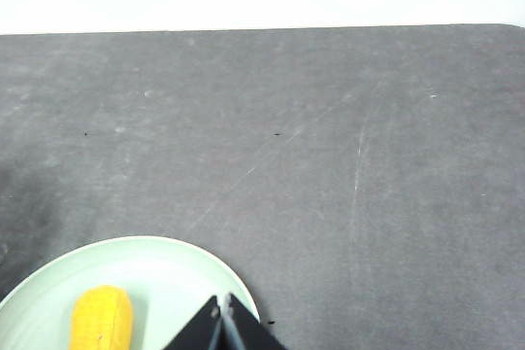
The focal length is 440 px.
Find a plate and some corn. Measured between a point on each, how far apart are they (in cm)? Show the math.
Plate: pixel (22, 330), depth ≈ 33.1 cm
Corn: pixel (100, 335), depth ≈ 28.9 cm
Difference across the image ≈ 7.0 cm
Depth difference = 33.1 - 28.9 = 4.2 cm
Total distance = √(difference across the image² + depth difference²) = √(7.0² + 4.2²) = 8.2 cm
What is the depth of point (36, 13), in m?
0.732
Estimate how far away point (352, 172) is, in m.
0.451
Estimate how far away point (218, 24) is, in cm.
72.1
